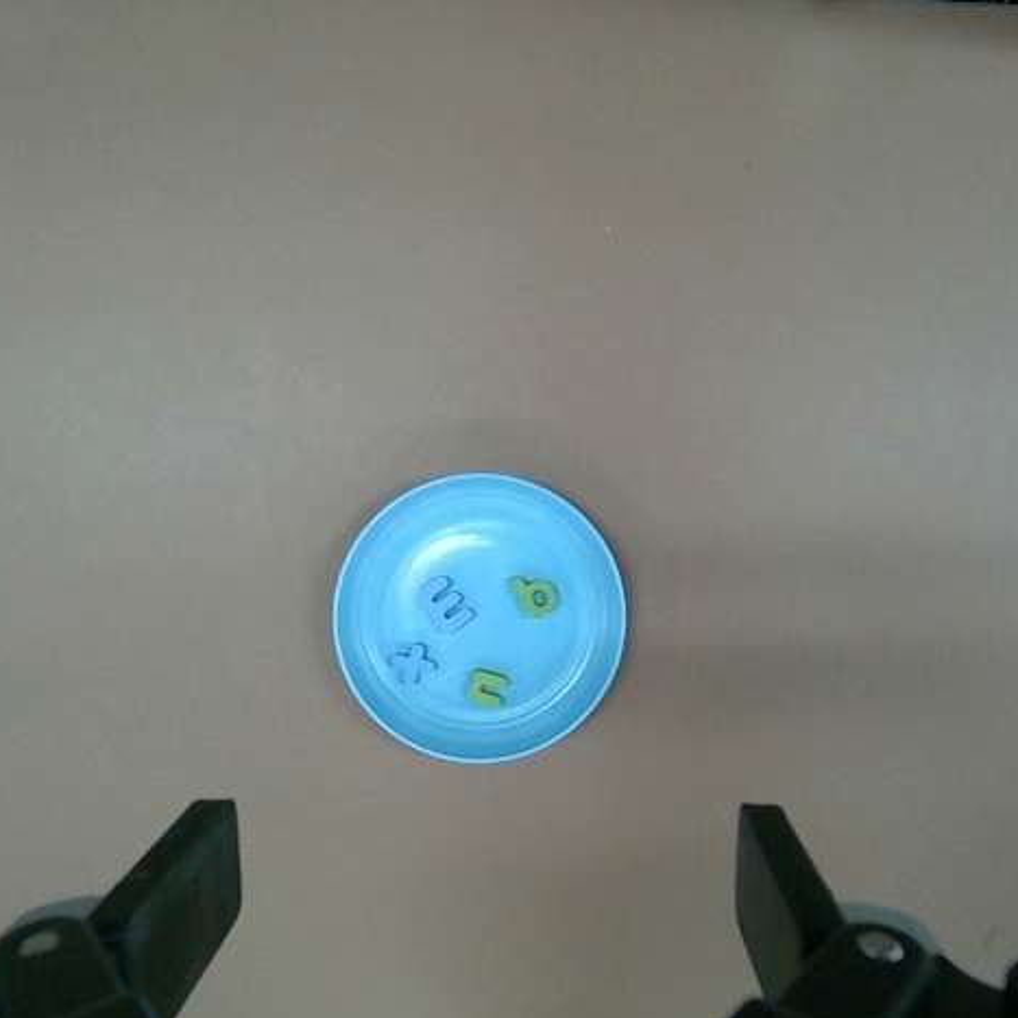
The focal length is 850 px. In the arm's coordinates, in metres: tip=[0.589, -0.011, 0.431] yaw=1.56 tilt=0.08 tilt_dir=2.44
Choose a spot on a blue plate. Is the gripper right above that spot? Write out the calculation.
Blue plate: pixel (478, 589)
Where the gripper would land: (495, 606)
Offset right in the picture: about -0.012 m
Offset up in the picture: about 0.012 m
Picture right, in the arm's axes = (cos(yaw), sin(yaw)) = (cos(1.56), sin(1.56)) = (0.011, 1.000)
Picture up, in the arm's axes = (-sin(yaw), cos(yaw)) = (-1.000, 0.011)
Move = offset right * picture right + offset up * picture up = -0.012 * (0.011, 1.000) + 0.012 * (-1.000, 0.011) = (-0.012, -0.012) m
Target = tip + move = (0.589, -0.011) + (-0.012, -0.012) = (0.577, -0.023) m
Distance to move = sqrt((-0.012)^2 + (-0.012)^2) = 0.017 m
Lined up (within 0.02 m)? 0.017 < 0.02, so yes
